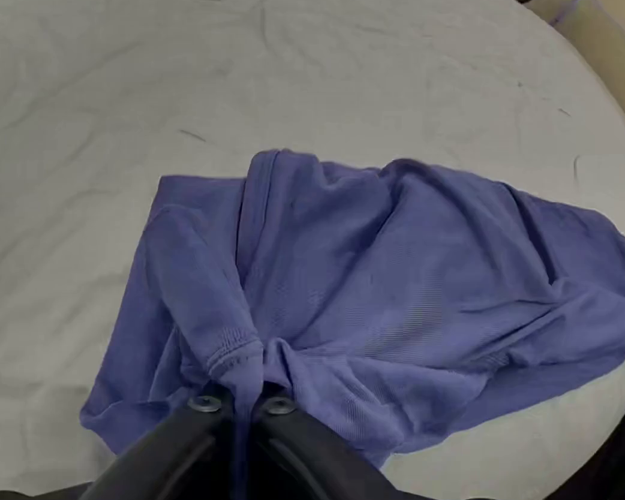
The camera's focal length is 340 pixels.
does the camera sit more than 8 centimetres from pixel (31, 79)
Answer:
yes
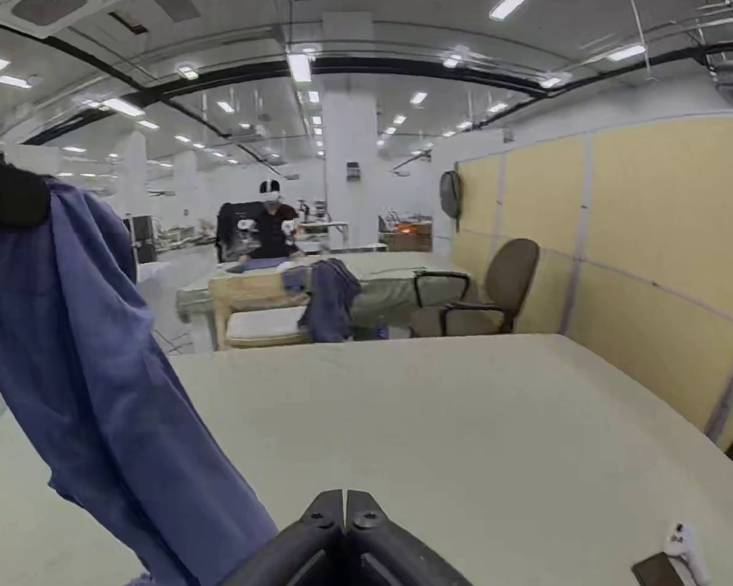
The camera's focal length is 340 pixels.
does the camera sit more than 200 centimetres from pixel (389, 264)
Answer:
yes
